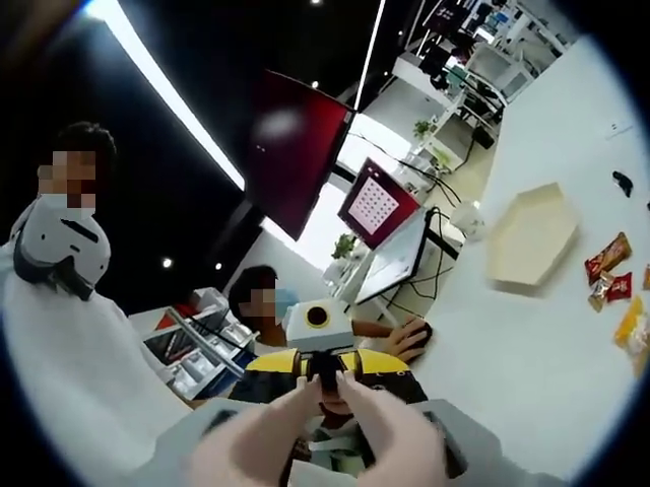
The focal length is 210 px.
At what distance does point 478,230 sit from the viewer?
40.7 centimetres

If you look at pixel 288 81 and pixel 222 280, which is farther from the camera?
pixel 222 280

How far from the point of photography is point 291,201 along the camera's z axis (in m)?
0.78

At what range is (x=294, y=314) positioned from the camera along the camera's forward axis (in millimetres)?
246

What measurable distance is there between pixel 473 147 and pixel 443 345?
13.208 feet

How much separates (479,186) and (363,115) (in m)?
3.90

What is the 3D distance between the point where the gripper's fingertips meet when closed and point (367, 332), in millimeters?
821

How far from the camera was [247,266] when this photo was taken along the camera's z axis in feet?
14.44

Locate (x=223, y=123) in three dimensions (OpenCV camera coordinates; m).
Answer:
(-1.331, -1.630, 2.143)

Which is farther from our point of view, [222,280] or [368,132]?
[368,132]

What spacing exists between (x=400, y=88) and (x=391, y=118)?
1.27 metres

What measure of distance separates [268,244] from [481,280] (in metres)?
4.38

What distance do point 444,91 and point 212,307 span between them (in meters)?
5.30

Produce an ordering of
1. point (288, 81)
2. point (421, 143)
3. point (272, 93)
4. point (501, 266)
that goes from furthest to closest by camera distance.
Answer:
point (421, 143) → point (272, 93) → point (288, 81) → point (501, 266)

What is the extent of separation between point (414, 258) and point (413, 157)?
4128 millimetres

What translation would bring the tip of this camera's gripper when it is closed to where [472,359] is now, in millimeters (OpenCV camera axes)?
(212, 113, 117)

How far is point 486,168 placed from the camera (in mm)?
2063

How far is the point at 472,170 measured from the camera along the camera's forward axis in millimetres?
2474

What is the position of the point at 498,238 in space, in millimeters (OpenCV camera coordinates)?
(338, -24, 329)

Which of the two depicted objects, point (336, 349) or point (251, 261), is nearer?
point (336, 349)

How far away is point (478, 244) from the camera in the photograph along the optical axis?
0.42m

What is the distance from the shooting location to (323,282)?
434.3 centimetres

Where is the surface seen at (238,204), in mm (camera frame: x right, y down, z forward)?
(-1566, -809, 3436)

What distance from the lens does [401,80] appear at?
4.56 m

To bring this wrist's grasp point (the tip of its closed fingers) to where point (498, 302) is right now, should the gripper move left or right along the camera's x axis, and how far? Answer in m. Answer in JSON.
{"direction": "right", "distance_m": 0.269}

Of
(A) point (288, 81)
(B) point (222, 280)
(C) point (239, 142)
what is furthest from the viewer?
(B) point (222, 280)

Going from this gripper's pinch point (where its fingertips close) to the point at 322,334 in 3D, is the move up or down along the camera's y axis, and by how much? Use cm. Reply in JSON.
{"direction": "down", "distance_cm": 3.9}
